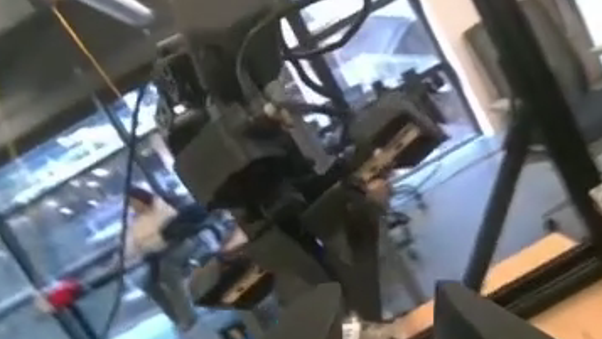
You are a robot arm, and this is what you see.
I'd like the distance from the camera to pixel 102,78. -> 438.7 cm.
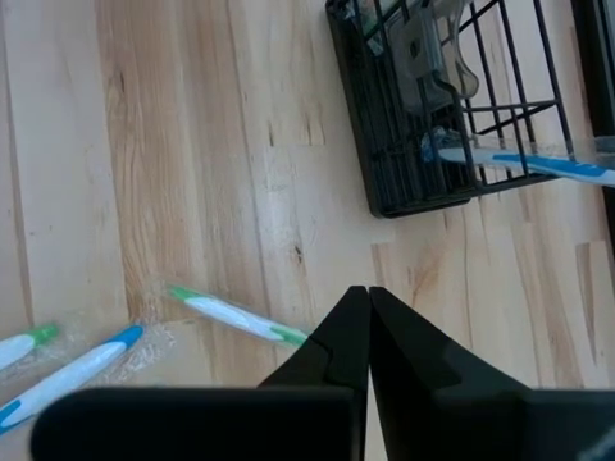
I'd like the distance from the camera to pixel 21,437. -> 21.0 cm.
